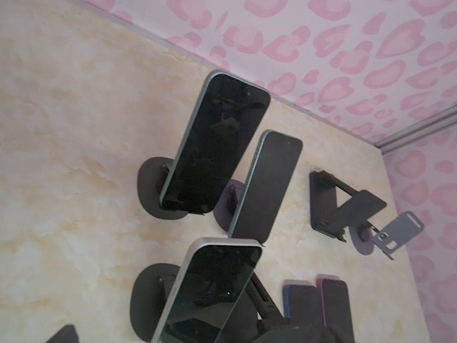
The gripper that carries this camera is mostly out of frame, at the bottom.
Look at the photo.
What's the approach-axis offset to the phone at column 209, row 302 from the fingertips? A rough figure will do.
Roughly 10 cm.
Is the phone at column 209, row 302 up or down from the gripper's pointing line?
It's down in the gripper's frame.
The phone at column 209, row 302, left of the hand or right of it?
Easy: right.
